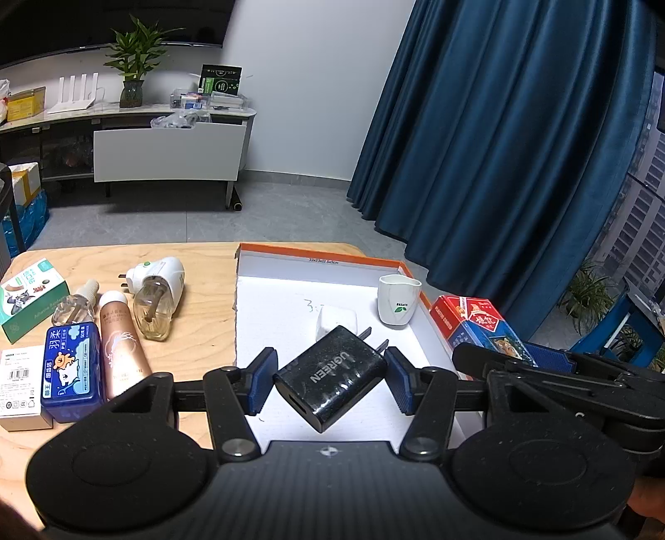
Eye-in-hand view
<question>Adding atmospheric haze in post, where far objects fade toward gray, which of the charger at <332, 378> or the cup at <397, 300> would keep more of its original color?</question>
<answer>the charger</answer>
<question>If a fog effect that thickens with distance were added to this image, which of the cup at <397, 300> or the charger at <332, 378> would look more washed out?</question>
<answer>the cup</answer>
